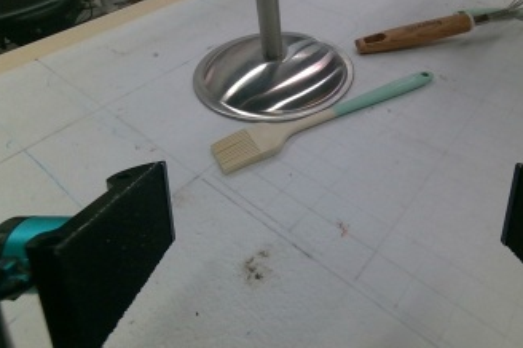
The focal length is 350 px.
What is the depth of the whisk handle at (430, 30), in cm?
36.2
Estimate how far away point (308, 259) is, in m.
0.195
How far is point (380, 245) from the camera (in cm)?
20.0
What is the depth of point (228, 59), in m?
0.329
